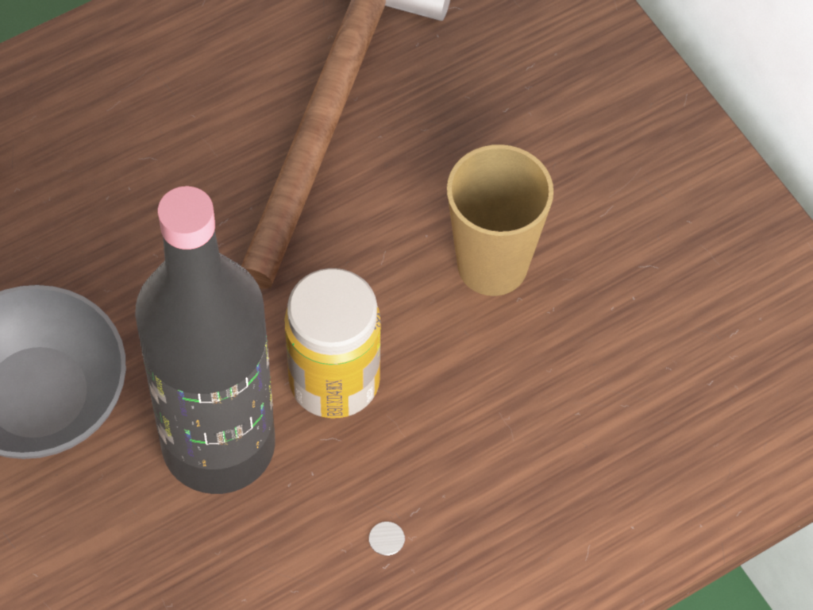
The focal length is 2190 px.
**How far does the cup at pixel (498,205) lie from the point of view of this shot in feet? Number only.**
4.9

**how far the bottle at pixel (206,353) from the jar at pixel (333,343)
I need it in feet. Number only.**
0.4

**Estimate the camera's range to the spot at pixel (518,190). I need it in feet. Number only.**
4.9

